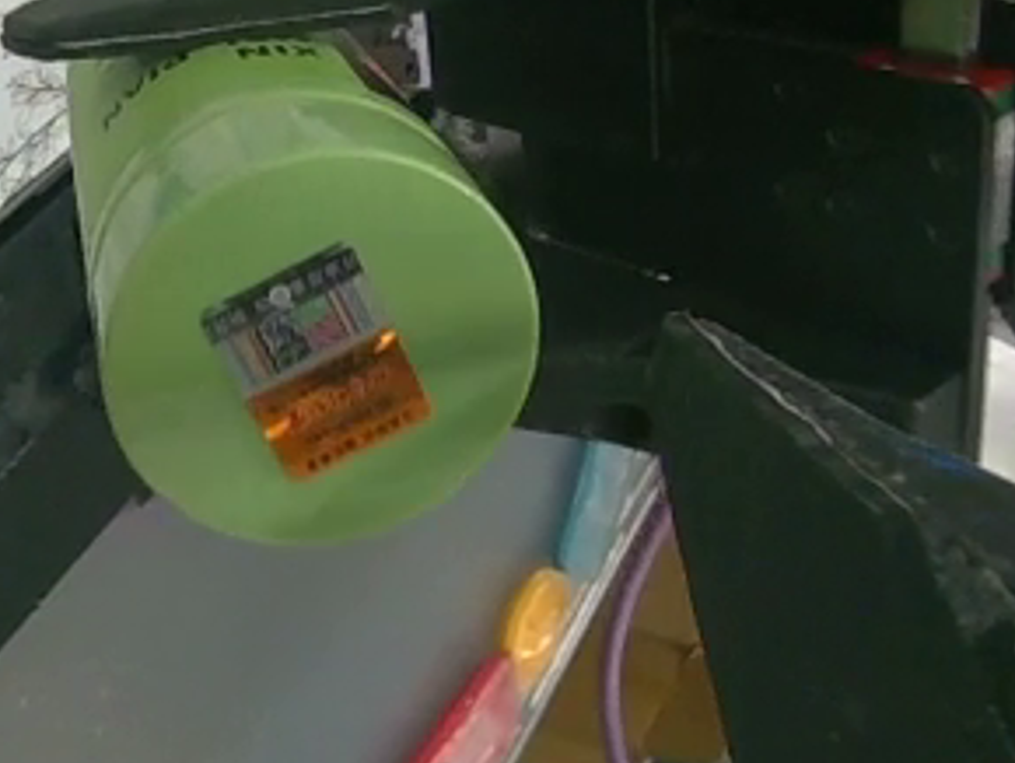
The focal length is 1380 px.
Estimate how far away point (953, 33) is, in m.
0.175
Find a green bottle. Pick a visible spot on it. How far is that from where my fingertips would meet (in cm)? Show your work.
Where the fingertips would meet: at (313, 346), depth: about 14.9 cm
Green bottle: at (309, 292), depth: about 14.7 cm
Ahead = object depth - fingertip depth = 14.7 - 14.9 = -0.2 cm
Right of the fingertips: about 0.0 cm
Down from the fingertips: about -0.6 cm
Straight-line distance = sqrt(ahead^2 + right^2 + down^2) = sqrt((-0.2)^2 + 0.0^2 + (-0.6)^2) = 0.6 cm
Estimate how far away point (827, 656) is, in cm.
9.6
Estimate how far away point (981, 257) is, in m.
0.177
